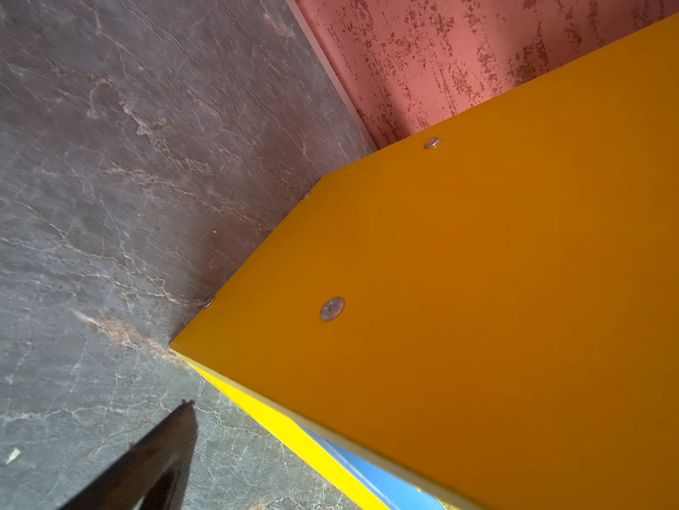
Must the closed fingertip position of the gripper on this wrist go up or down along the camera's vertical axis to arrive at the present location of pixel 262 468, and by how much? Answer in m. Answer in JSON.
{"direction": "down", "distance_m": 0.109}

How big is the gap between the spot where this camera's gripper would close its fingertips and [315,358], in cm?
2.0

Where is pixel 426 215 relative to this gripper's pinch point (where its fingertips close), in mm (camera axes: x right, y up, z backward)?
(38, 66, -28)

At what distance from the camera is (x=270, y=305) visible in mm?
148

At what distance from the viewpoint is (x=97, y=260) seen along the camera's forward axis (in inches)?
6.74

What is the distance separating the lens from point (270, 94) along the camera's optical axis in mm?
266

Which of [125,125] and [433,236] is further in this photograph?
[125,125]

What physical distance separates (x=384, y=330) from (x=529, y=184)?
68mm

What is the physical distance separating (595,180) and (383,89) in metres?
0.311

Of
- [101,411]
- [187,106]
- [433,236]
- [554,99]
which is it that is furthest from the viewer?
[187,106]

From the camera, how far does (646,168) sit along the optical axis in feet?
0.249

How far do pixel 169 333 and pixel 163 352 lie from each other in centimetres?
1.1

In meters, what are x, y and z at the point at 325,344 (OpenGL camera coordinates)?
(-0.005, -0.028, -0.098)

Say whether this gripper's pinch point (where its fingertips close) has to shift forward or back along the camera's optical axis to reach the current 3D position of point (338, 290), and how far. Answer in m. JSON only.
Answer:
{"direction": "forward", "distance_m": 0.024}

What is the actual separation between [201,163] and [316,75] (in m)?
0.168

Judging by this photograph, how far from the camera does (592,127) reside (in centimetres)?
10.1

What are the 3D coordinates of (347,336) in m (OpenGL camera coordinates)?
(0.003, -0.025, -0.095)

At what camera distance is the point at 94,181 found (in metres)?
0.173

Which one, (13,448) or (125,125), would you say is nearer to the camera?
(13,448)

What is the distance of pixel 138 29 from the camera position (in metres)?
0.196

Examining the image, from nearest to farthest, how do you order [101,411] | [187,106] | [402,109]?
[101,411] → [187,106] → [402,109]

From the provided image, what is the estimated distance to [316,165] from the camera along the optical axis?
29.8cm

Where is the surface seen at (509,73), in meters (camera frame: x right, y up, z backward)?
(0.163, 0.164, -0.275)

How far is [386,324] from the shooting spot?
8.8 cm

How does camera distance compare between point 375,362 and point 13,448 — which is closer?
point 375,362

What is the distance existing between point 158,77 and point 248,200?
100 mm

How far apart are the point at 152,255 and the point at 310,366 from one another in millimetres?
153
